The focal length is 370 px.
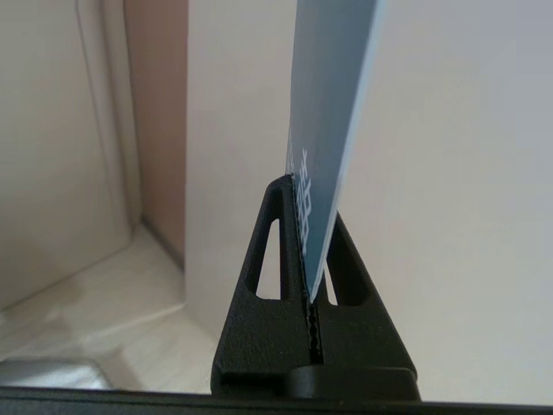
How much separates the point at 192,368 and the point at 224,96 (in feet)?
2.185

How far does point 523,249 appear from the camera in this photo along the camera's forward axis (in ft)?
0.956

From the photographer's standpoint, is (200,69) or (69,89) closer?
(200,69)

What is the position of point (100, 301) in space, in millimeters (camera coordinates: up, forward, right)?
(-251, 962, -469)

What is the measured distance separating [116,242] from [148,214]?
0.122m

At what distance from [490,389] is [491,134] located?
0.884 ft

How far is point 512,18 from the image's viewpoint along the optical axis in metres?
0.231

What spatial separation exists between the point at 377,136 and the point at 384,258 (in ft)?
0.442

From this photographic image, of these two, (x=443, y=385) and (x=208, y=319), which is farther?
(x=208, y=319)

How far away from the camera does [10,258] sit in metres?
0.815

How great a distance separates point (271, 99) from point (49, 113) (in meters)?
0.517

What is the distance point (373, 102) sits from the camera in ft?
1.059

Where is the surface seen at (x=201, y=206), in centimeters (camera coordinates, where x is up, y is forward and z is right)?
(0.1, 63.8, -13.0)

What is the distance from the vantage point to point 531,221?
0.278 m

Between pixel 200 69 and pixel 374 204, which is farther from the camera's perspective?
pixel 200 69

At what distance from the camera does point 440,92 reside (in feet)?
0.919

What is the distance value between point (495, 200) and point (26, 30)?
70.6 cm

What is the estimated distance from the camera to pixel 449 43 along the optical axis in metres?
0.261

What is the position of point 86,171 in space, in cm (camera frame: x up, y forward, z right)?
(8.3, 82.7, -43.5)

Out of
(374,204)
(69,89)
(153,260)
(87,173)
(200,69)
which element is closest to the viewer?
(374,204)

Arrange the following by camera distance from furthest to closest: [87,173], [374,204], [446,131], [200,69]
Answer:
[87,173] > [200,69] > [374,204] > [446,131]

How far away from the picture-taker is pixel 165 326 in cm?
92.2

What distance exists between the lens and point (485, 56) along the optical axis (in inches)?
9.83
